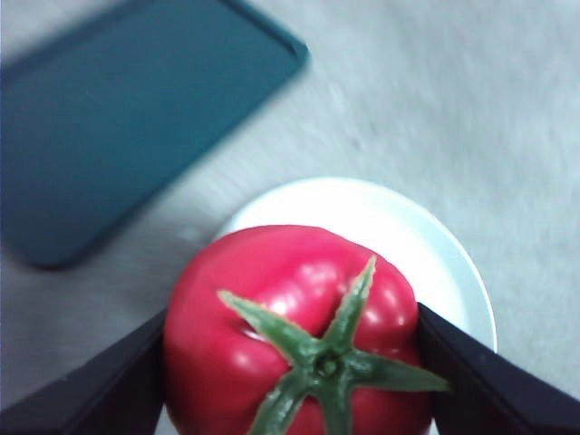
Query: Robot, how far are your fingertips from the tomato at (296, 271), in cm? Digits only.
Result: 3.4
